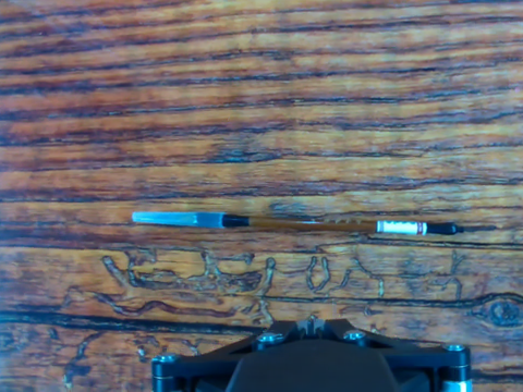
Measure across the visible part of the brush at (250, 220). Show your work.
True size: about 25.1 cm
Edges: (132, 217), (462, 228)
Size in pixels = sqrt((462 - 132)^2 + (228 - 217)^2) = 330 px
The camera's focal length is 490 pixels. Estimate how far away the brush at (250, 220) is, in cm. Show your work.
Depth = focal length * true size / size in pixels = 490 * 25.1 / 330 = 37.3 cm
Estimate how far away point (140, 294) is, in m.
0.386
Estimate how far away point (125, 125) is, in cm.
38.9
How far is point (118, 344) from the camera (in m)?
0.387
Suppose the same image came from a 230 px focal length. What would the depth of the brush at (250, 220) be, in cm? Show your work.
Depth = focal length * true size / size in pixels = 230 * 25.1 / 330 = 17.5 cm
